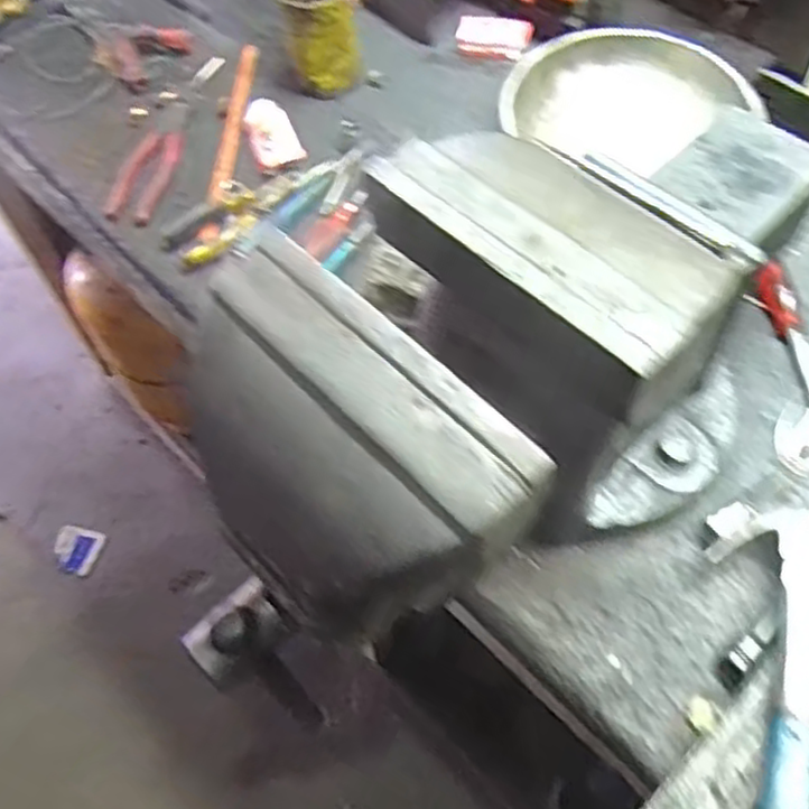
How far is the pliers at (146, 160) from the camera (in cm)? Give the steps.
Edges: (179, 101), (119, 220)
Actual size across the view ≈ 14.4 cm
Size in the image = sqrt((179 - 119)^2 + (220 - 101)^2) = 133 px
Focal length ≈ 780 px
Depth = focal length * actual size / size in the image = 780 * 14.4 / 133 = 84.5 cm
